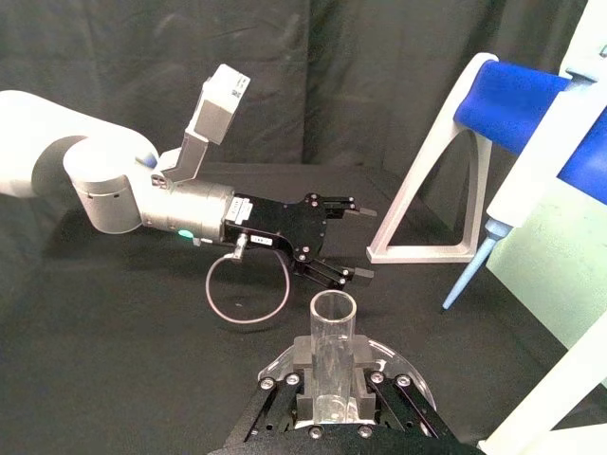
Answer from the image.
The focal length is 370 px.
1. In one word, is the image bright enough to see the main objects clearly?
Yes
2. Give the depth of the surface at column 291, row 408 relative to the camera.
0.128 m
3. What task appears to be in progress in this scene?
Robotic handling of laboratory glassware
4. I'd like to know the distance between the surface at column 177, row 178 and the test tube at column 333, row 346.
0.240 m
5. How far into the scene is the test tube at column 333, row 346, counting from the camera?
0.139 m
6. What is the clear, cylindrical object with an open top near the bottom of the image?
A glass test tube
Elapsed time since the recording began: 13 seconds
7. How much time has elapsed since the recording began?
13 seconds
